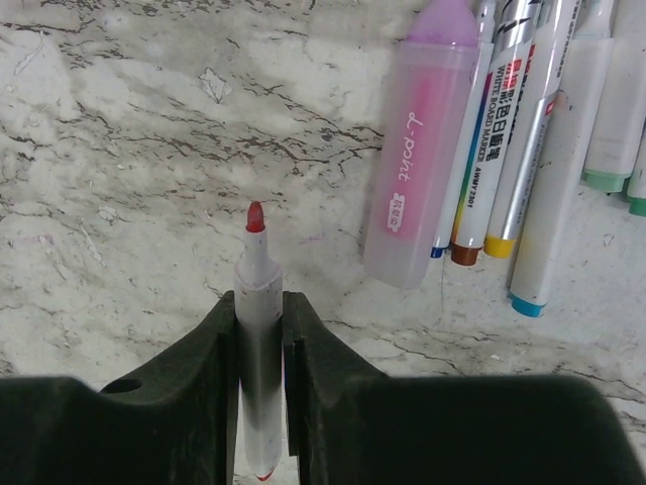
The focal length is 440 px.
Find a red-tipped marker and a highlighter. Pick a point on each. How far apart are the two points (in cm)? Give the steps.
Red-tipped marker: pixel (255, 226), depth ~ 10.5 cm
Highlighter: pixel (437, 56), depth ~ 12.4 cm
Gap across the image ~ 7.1 cm
Depth gap = 12.4 - 10.5 = 1.9 cm
Distance = sqrt(gap across the image**2 + depth gap**2) = sqrt(7.1**2 + 1.9**2) = 7.3 cm
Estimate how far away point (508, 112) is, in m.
0.133
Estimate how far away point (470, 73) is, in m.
0.124
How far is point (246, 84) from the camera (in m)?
0.150
